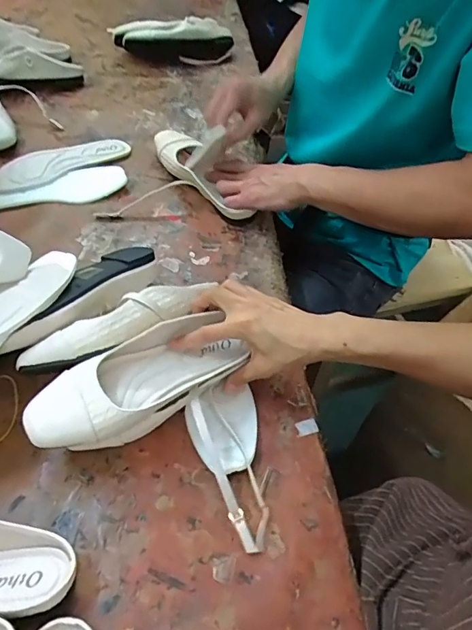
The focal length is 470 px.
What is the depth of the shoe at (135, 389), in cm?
46.1
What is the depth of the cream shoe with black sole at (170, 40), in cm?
102.3
